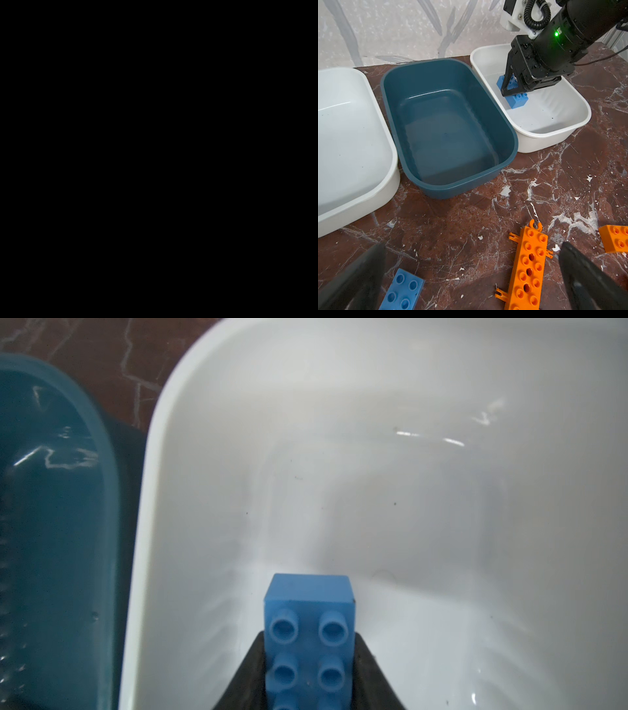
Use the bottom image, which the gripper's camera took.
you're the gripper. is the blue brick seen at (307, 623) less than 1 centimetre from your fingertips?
No.

